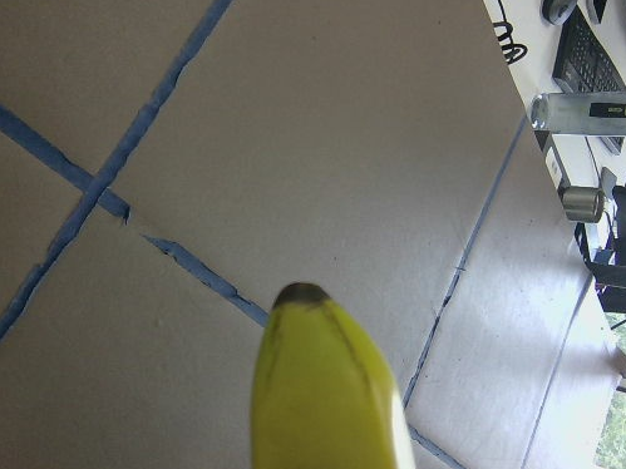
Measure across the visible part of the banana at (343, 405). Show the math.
Real span ≈ 3.7 cm
Edges: (251, 405), (400, 405)
Apparent span = 400 - 251 = 149 px
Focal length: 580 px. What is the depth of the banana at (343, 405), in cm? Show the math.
Distance = focal length · real span / apparent span = 580 · 3.7 / 149 = 14.4 cm
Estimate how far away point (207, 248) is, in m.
0.371
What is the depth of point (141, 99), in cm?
32.3
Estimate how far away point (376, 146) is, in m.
0.492
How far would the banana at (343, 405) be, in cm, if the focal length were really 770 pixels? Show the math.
Distance = focal length · real span / apparent span = 770 · 3.7 / 149 = 19.1 cm
